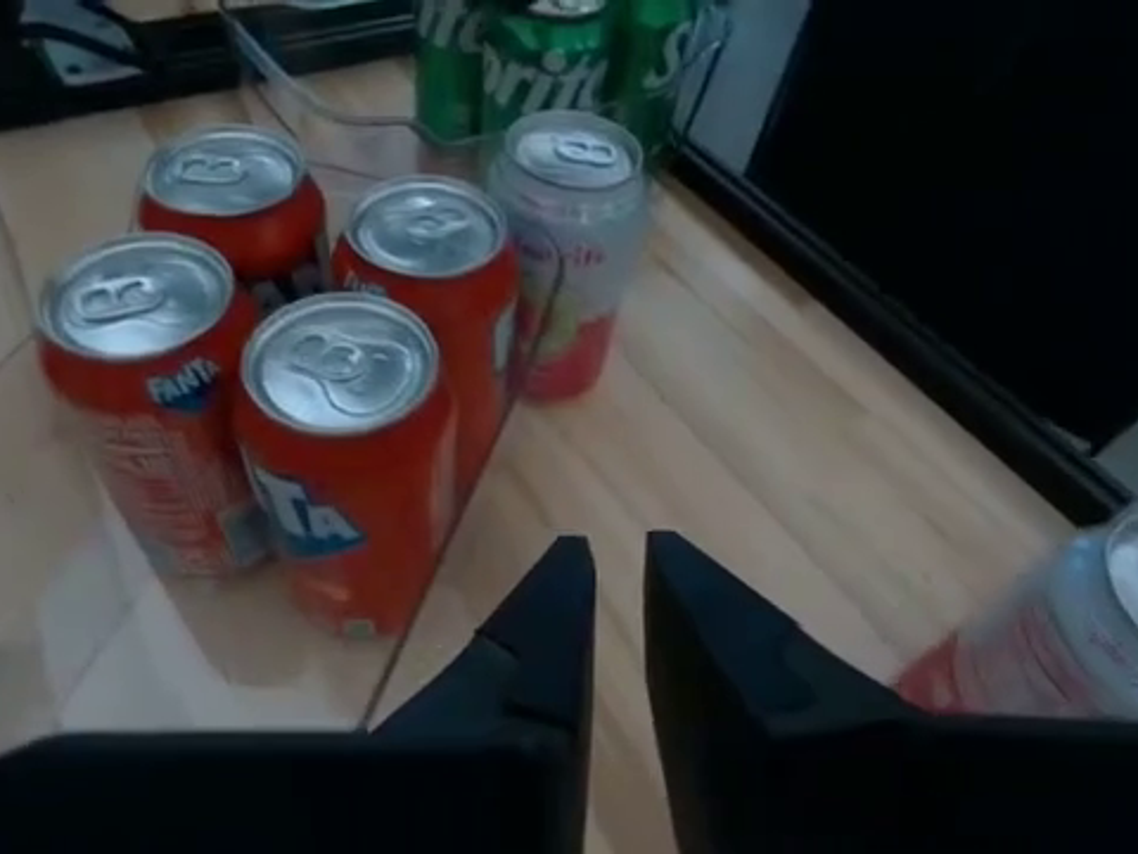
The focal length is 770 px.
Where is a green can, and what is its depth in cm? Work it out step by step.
Position in the image: (548, 36)
Edges: (484, 67), (608, 67)
Span in pixels = 608 - 484 = 124 px
Real span: about 6.5 cm
Depth = focal length * real span / span in pixels = 770 * 6.5 / 124 = 40.4 cm
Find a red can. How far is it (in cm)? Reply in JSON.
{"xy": [420, 250], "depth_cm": 25.1}
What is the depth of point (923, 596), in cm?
33.4
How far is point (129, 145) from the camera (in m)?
0.487
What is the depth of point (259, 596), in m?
0.305
